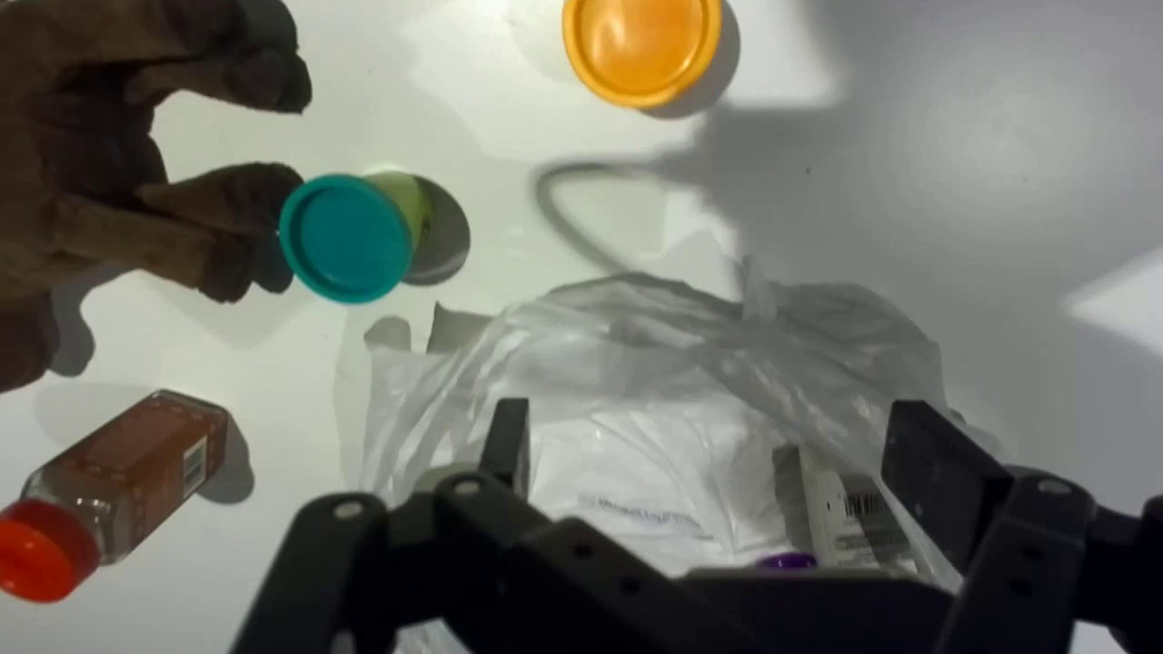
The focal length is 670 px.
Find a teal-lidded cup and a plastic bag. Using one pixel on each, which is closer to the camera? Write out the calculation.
Teal-lidded cup: pixel (352, 223), depth ≈ 25.6 cm
Plastic bag: pixel (676, 380), depth ≈ 31.5 cm
Depths: 25.6 < 31.5
Closer to the camera: teal-lidded cup
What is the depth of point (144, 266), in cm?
27.8
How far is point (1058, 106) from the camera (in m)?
0.255
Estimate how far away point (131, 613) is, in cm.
44.6
